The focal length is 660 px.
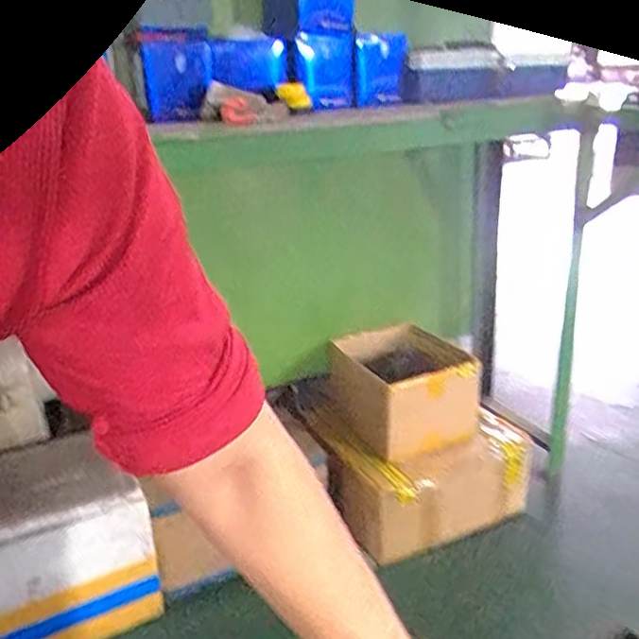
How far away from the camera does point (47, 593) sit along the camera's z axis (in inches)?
49.60

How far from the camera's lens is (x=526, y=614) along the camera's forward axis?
1.411 m

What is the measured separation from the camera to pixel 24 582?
125.3cm

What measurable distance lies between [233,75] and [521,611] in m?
1.253

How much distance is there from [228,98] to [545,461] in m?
1.263

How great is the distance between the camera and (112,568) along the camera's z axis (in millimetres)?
1291

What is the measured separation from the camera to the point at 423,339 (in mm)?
1686

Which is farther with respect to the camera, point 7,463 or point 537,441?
point 537,441

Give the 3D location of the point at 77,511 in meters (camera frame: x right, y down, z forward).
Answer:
(-0.455, 0.363, 1.237)

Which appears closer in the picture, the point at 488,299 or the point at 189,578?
the point at 189,578

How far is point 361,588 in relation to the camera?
39.8cm

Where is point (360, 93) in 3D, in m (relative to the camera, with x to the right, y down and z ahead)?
(0.085, -0.470, 1.361)

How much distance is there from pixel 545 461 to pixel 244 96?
4.101 ft

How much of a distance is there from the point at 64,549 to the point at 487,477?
36.30 inches

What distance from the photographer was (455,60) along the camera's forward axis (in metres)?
1.310

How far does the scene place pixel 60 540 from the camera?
1.284 metres

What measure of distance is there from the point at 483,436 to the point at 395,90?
83.7 cm

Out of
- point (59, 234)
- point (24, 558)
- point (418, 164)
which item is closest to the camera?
point (59, 234)

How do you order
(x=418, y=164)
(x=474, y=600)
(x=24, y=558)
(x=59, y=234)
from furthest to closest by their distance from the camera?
(x=418, y=164)
(x=474, y=600)
(x=24, y=558)
(x=59, y=234)

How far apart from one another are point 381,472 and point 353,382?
9.34 inches

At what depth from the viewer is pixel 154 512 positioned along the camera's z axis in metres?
1.309

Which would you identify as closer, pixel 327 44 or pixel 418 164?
pixel 327 44

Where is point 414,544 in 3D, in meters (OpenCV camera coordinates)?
(0.213, 0.503, 1.469)
